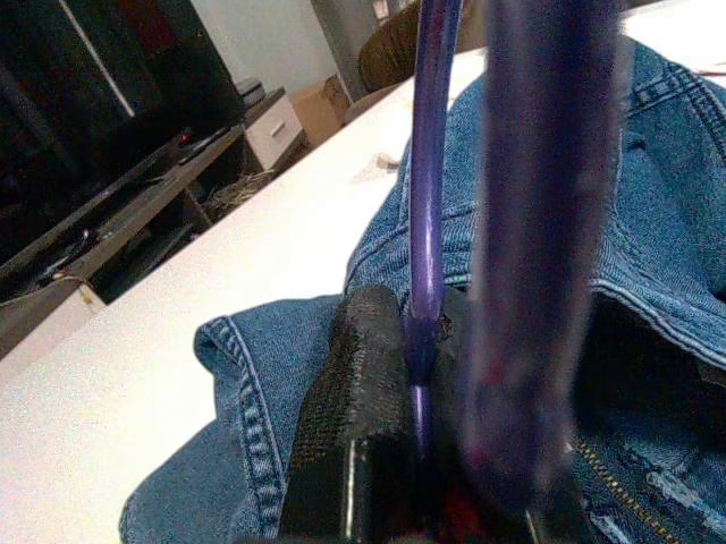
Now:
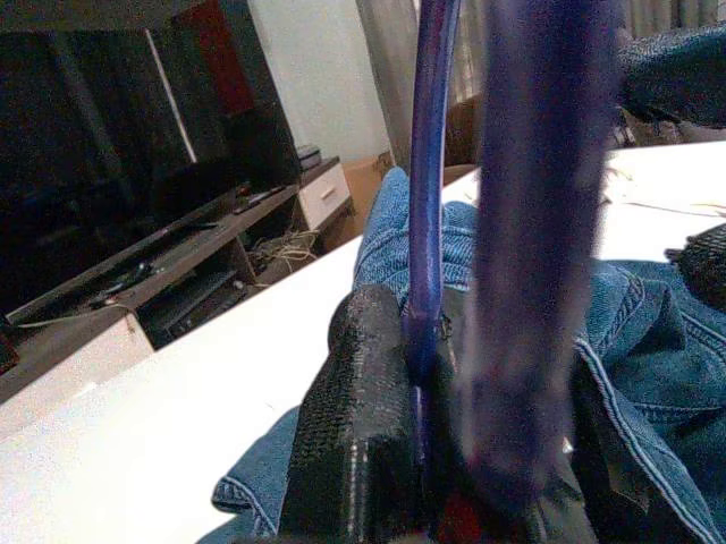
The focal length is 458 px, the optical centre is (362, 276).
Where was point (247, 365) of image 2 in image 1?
[183, 317]
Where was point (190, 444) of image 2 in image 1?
[123, 409]
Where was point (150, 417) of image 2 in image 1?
[85, 387]
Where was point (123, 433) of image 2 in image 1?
[57, 408]
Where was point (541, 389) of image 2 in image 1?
on the gripper
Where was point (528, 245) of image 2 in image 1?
on the gripper
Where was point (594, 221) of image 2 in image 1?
on the gripper
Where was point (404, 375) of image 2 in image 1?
on the gripper
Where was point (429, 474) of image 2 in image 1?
on the gripper
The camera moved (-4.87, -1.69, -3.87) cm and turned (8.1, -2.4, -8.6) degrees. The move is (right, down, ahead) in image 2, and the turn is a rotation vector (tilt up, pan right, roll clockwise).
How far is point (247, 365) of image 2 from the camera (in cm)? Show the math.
Same point in image 1: (183, 317)
Lens distortion: small
Corrected for the turn = (183, 317) rotated by (-8.1, 2.4, 8.6) degrees = (193, 356)
Disparity in x = 193 - 247 = -54 px
Pixels from centre = 193 - 362 = -169 px
Depth = (focal length × move right - pixels from centre × move ahead) / disparity = (458 × (-4.87) - (-169) × (-3.87)) / (-54) = (-2230.46 - 654.03) / (-54) = -2884.49 / (-54) = 53.4 cm
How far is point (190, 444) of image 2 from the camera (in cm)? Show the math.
Same point in image 1: (123, 409)
Lens distortion: small
Corrected for the turn = (123, 409) rotated by (-8.1, 2.4, 8.6) degrees = (114, 441)
Disparity in x = 114 - 190 = -76 px
Pixels from centre = 114 - 362 = -248 px
Depth = (focal length × move right - pixels from centre × move ahead) / disparity = (458 × (-4.87) - (-248) × (-3.87)) / (-76) = (-2230.46 - 959.76) / (-76) = -3190.22 / (-76) = 42.0 cm
